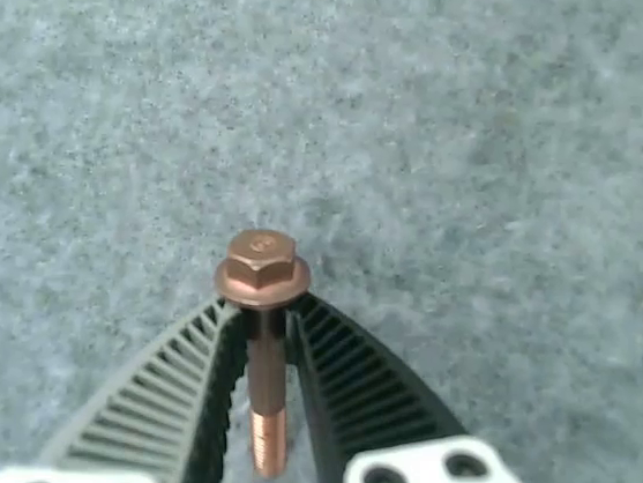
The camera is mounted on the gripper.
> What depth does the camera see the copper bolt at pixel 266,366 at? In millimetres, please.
128 millimetres from the camera.
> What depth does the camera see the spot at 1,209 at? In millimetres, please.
164 millimetres from the camera.
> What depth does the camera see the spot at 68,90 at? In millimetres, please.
170 millimetres from the camera.
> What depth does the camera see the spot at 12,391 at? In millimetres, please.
155 millimetres from the camera.
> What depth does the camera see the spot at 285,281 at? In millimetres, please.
120 millimetres from the camera.
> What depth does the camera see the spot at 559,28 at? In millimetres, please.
182 millimetres from the camera.
